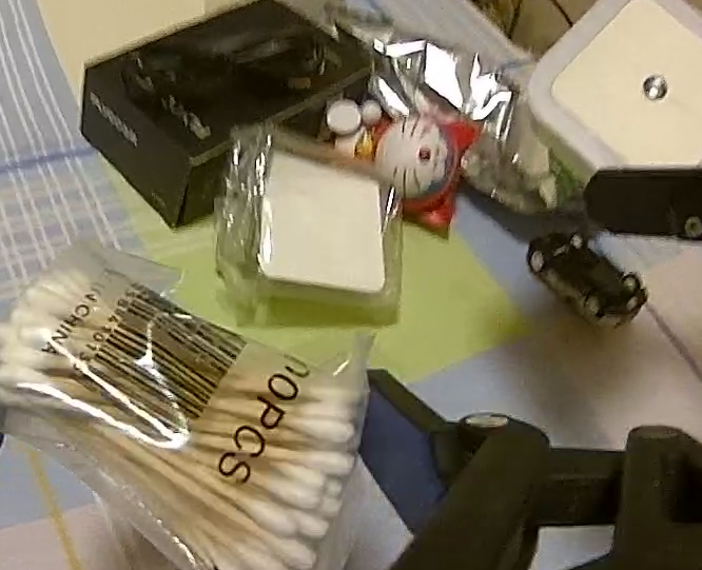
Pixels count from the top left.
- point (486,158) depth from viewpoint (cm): 39.0
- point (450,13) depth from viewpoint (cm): 54.0
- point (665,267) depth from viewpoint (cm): 42.0
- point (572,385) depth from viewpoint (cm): 35.0
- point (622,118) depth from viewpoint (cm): 21.6
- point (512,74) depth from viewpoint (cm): 50.6
